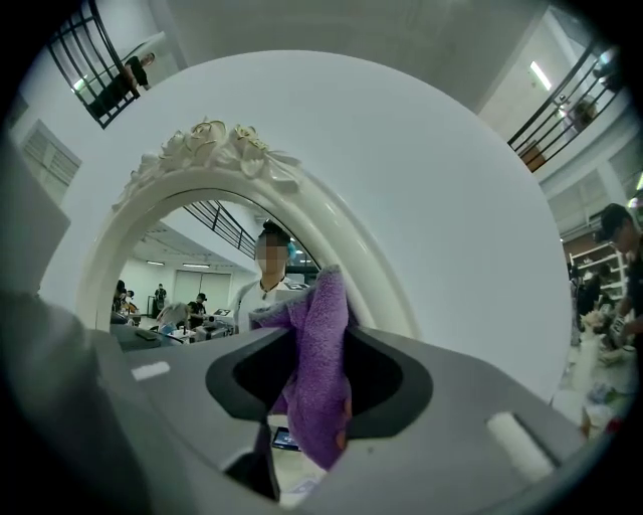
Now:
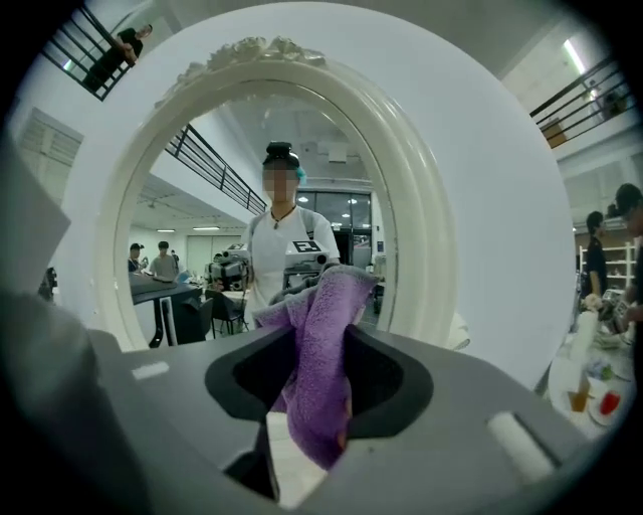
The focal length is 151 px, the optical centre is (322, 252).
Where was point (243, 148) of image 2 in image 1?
hidden
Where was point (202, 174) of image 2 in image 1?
[195, 214]
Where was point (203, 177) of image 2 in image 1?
[196, 217]
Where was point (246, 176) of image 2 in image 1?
[239, 217]
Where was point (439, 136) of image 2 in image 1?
[441, 308]
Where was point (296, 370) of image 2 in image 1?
on the gripper
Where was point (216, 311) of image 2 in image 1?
hidden
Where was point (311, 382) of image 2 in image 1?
on the gripper
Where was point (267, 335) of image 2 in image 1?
on the gripper
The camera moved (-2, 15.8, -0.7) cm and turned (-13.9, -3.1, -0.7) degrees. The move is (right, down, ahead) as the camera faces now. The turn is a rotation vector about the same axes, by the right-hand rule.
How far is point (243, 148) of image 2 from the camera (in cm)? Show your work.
In image 1: hidden, so can't triangulate
Estimated depth ≈ 367.6 cm
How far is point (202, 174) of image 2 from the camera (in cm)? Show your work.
In image 1: (195, 214)
Lens distortion: too large to triangulate
Estimated depth ≈ 252.5 cm
